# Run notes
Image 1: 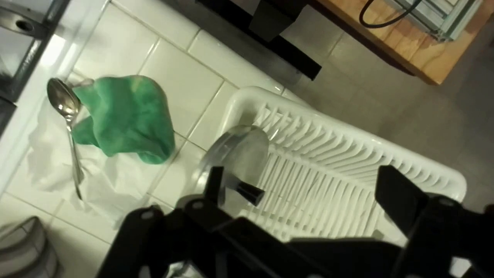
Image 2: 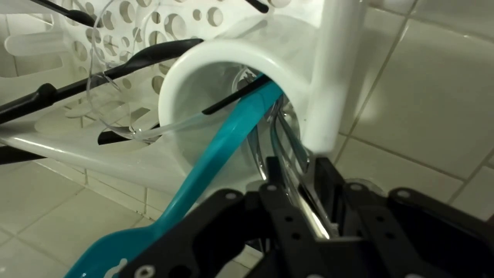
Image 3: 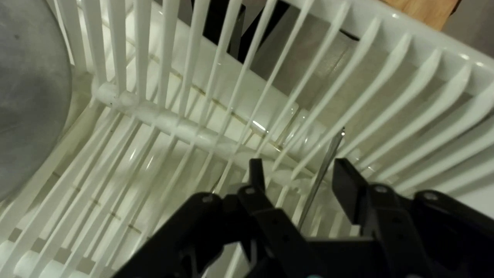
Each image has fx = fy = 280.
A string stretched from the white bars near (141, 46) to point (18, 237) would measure 15 cm.
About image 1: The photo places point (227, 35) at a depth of 136 cm.
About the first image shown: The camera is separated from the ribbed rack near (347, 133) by 35 cm.
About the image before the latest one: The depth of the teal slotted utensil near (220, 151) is 21 cm.
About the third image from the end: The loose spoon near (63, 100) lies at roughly 41 cm from the camera.
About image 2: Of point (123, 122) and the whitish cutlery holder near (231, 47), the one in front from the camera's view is the whitish cutlery holder near (231, 47).
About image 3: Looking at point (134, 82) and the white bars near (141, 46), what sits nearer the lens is the white bars near (141, 46).
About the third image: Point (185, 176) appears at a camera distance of 21 cm.
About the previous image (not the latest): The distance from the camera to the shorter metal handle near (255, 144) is 22 cm.
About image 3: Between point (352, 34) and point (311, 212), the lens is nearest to point (352, 34).
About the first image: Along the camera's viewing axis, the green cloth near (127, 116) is 42 cm out.
